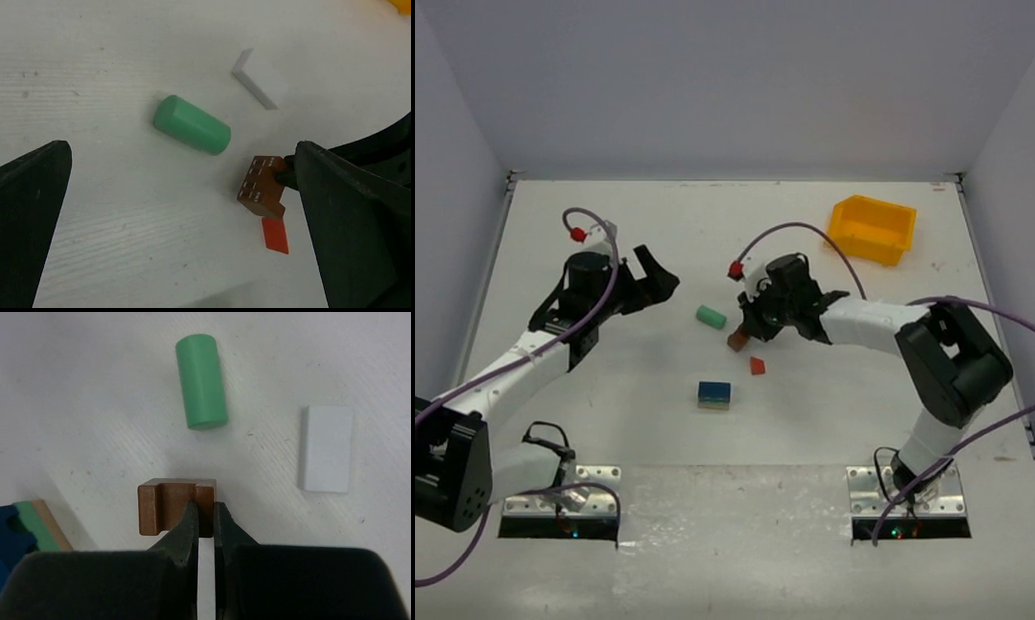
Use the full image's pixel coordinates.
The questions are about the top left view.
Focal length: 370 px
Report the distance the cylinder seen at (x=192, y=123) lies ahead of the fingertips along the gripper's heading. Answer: Around 104 millimetres forward.
